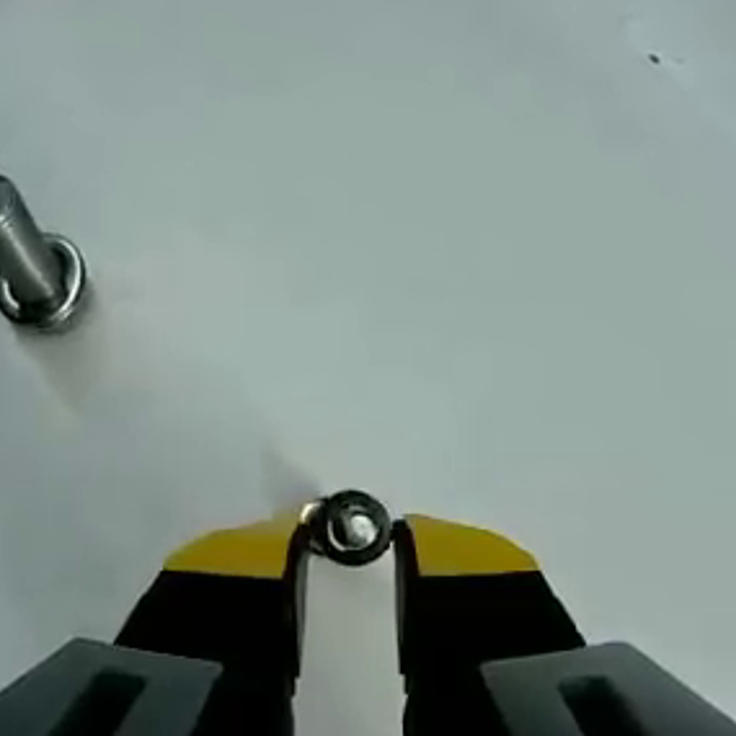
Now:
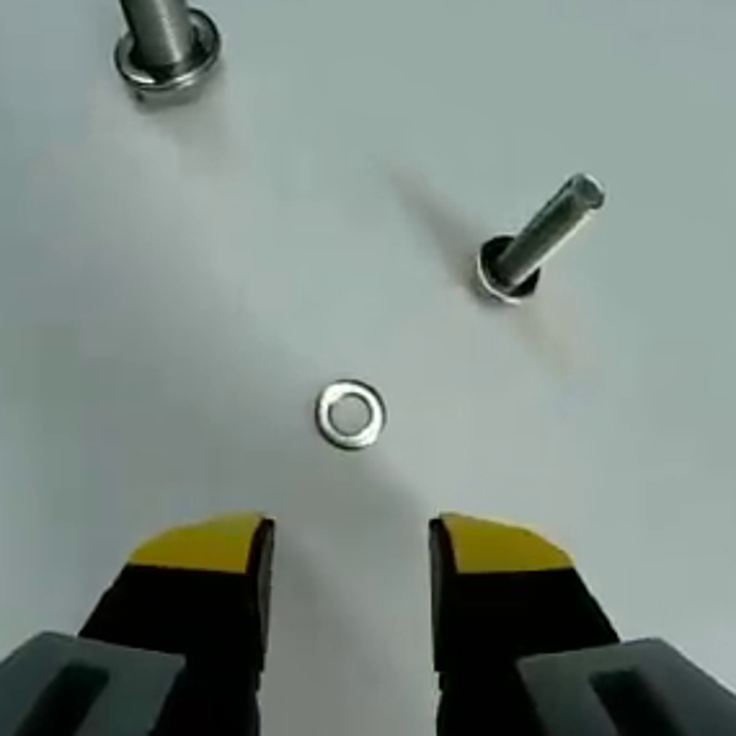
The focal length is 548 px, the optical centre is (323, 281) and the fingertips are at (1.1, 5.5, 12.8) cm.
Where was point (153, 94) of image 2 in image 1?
[27, 326]
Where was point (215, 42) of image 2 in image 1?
[84, 278]
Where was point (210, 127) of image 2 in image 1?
[83, 354]
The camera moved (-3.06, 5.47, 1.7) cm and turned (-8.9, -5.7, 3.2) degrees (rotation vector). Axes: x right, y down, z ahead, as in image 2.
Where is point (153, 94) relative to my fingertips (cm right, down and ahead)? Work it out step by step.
In image 1: (27, 326)
Lens distortion: too large to triangulate
Estimated depth: about 16.6 cm
Right of the camera: about -5.6 cm
Down from the camera: about -6.2 cm
From the fingertips = (right, down, depth) - fingertips = (-5.6, -6.2, 16.6) - (1.1, 5.5, 12.8) = (-6.7, -11.7, 3.8) cm
If I closed now, would that point be between the fingertips? no
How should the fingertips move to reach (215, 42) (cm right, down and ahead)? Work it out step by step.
In image 1: (84, 278)
Lens distortion: too large to triangulate
Estimated depth: about 16.9 cm
Right of the camera: about -3.6 cm
Down from the camera: about -8.0 cm
From the fingertips = (right, down, depth) - fingertips = (-3.6, -8.0, 16.9) - (1.1, 5.5, 12.8) = (-4.7, -13.5, 4.1) cm
If I closed now, would that point be between the fingertips? no
